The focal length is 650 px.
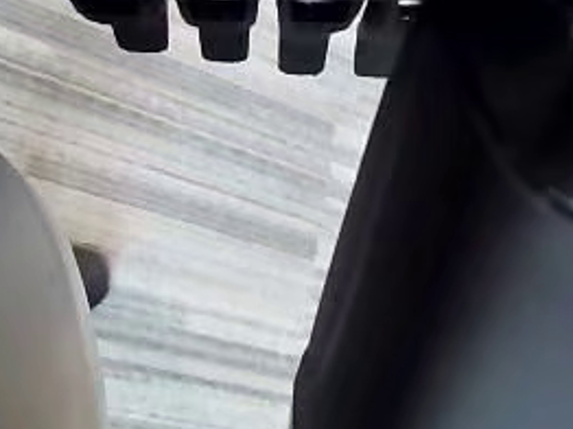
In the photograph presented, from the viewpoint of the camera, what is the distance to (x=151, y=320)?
1.974 ft

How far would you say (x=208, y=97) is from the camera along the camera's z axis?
0.65 metres

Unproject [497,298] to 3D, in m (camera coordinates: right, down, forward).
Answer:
(0.014, 0.005, 0.043)

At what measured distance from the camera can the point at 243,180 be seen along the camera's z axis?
0.66 metres

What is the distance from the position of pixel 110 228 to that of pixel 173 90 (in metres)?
0.15

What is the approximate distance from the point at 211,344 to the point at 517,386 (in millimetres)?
598

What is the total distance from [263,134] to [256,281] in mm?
150

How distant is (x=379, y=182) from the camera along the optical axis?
0.05 m

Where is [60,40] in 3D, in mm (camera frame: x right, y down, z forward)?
(-207, -159, 583)

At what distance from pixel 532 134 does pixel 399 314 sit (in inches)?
0.61

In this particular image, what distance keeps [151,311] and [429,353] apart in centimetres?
57.7

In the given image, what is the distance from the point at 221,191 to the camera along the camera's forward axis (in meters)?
0.64

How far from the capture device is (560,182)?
39 millimetres

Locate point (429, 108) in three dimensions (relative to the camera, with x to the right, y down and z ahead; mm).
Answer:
(10, -8, 47)

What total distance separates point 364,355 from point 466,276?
1.1cm

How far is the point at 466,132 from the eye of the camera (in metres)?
0.04

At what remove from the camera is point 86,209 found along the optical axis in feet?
1.91

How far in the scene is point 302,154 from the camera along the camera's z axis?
2.263 ft
